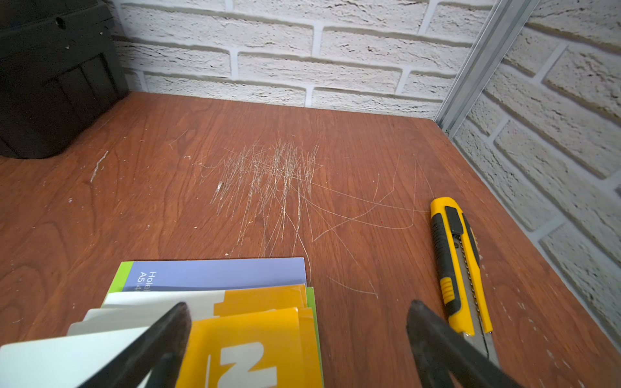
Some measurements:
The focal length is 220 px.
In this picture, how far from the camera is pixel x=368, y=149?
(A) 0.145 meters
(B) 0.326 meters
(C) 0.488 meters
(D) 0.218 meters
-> B
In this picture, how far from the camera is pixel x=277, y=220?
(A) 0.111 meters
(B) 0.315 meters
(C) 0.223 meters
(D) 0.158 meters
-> C
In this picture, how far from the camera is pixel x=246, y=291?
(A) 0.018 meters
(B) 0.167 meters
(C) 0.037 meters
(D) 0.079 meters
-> B
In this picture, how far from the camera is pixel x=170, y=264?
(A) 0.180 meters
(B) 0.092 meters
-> A
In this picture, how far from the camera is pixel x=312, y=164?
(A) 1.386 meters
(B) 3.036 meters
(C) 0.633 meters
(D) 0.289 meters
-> D
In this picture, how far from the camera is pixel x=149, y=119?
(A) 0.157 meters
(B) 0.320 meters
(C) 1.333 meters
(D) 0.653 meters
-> B
